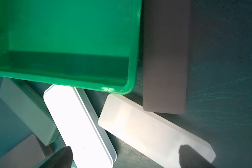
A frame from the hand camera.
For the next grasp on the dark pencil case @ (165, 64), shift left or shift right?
Right
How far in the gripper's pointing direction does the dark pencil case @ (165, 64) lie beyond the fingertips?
Approximately 113 mm
